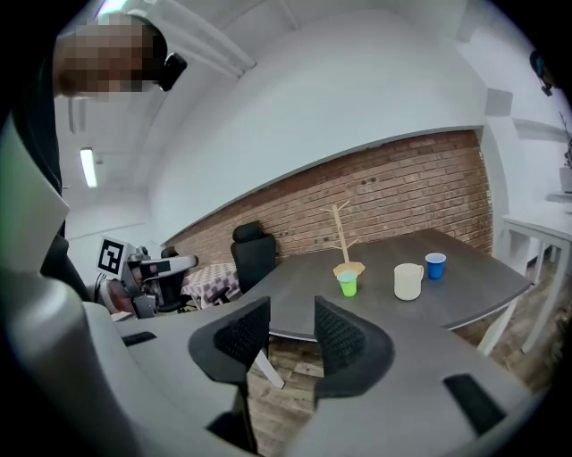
depth of the spot at pixel (170, 231)
Report lengths in cm. Answer in a sentence. Answer: From the viewpoint of this photo, the spot at pixel (170, 231) is 221.7 centimeters away.
How far do you reckon the spot at pixel (354, 311) is from the green cup located at (348, 282), in cm? Answer in a sentence. Answer: The estimated distance from the green cup located at (348, 282) to the spot at pixel (354, 311) is 10.4 centimeters.
The spot at pixel (170, 231) to the spot at pixel (296, 271), how far, in cm? Answer in a sentence. Answer: Taking depth into account, the spot at pixel (170, 231) and the spot at pixel (296, 271) are 282.3 centimeters apart.
What's the distance from my viewpoint to the green cup located at (348, 282), in cm? Answer in a sentence. Answer: The distance from the camera to the green cup located at (348, 282) comes out to 44.6 centimeters.
Find the depth of the spot at pixel (295, 193). Report lengths in cm. Answer in a sentence. Answer: The spot at pixel (295, 193) has a depth from the camera of 114.7 centimeters.
So how far is the spot at pixel (307, 241) from the spot at pixel (236, 154), in cm? Answer in a sentence. Answer: Going straight from the spot at pixel (307, 241) to the spot at pixel (236, 154) covers 107.4 centimeters.
